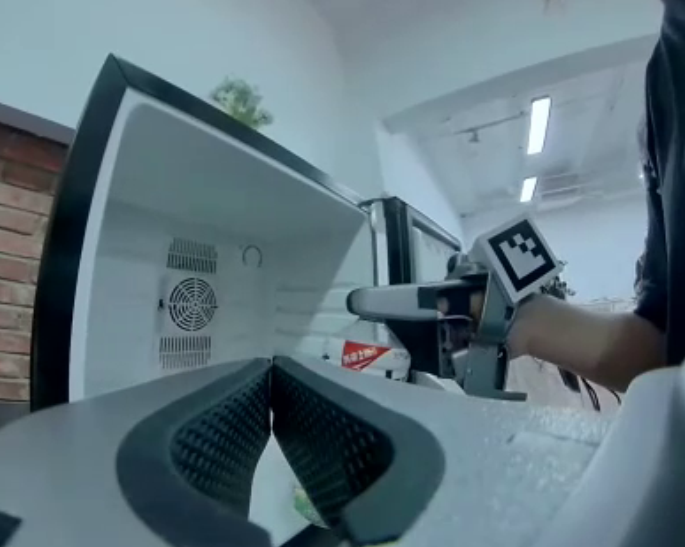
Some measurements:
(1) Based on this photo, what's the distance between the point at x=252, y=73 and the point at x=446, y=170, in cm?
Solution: About 370.3 centimeters, straight-line.
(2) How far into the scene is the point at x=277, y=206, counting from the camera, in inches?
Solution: About 13.5 inches.
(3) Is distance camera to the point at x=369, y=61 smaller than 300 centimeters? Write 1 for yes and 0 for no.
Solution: 1
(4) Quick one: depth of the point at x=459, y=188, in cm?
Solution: 451.1 centimeters, roughly.
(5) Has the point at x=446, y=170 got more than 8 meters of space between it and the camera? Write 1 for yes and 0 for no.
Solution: 0
